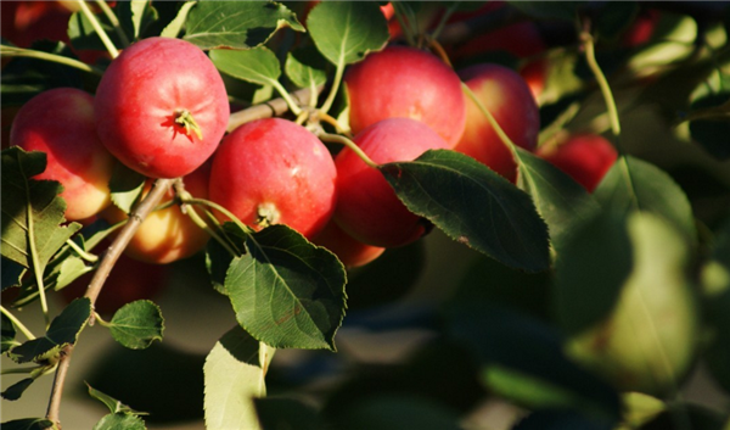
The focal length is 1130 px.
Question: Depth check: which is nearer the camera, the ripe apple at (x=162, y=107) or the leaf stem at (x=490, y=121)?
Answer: The ripe apple.

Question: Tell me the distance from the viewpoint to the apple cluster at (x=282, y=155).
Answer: 33.8 cm.

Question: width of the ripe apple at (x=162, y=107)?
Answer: 4.0 cm.

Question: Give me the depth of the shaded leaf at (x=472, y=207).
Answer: 32.0 cm.

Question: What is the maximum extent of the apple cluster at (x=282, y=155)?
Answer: 18.2 cm.

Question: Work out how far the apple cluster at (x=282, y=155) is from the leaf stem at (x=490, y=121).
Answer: 8.4 cm.

